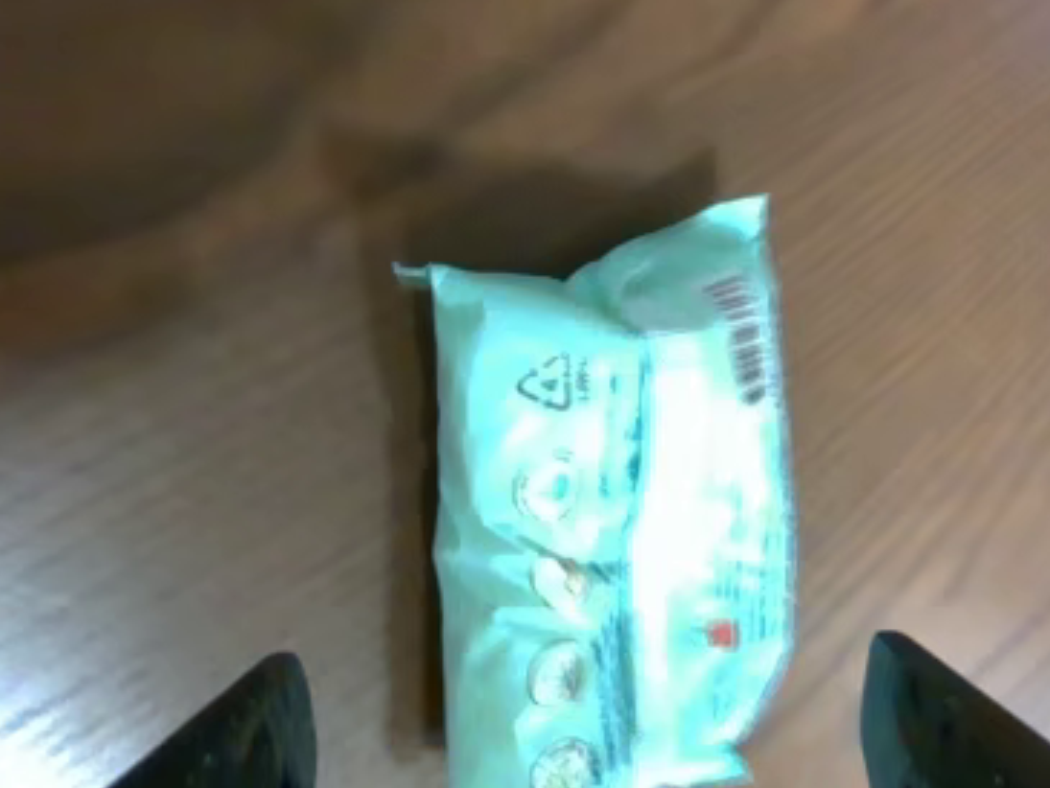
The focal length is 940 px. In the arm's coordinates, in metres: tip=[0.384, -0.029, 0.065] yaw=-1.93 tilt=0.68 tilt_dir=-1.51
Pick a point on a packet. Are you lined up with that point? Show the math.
Packet: pixel (617, 484)
Going straight down, the gripper lands at: (293, 526)
Offset right in the image ≈ 0.044 m
Offset up in the image ≈ 0.007 m
Image right, in the arm's axes = (cos(yaw), sin(yaw)) = (cos(-1.93), sin(-1.93)) = (-0.352, -0.936)
Image up, in the arm's axes = (-sin(yaw), cos(yaw)) = (0.936, -0.352)
Move = offset right × image right + offset up × image up = 0.044 × (-0.352, -0.936) + 0.007 × (0.936, -0.352) = (-0.009, -0.044) m
Target = tip + move = (0.384, -0.029) + (-0.009, -0.044) = (0.375, -0.073) m
Length of the move = √((-0.009)² + (-0.044)²) = 0.045 m
Lined up (within 0.02 m)? 0.045 ≥ 0.02, so no
